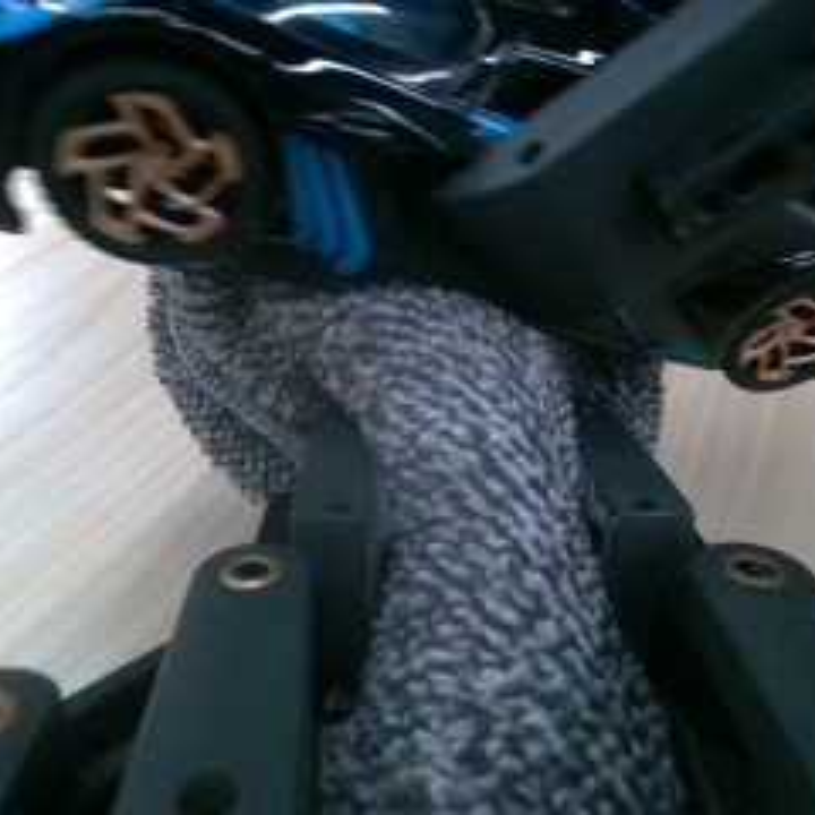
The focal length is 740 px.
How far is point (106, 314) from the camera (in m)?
0.22
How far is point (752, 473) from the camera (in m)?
0.21
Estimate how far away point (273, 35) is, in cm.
7.1
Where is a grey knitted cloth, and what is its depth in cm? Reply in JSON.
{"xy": [504, 721], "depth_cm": 5.5}
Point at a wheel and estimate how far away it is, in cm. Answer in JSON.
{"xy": [147, 151], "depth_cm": 7.3}
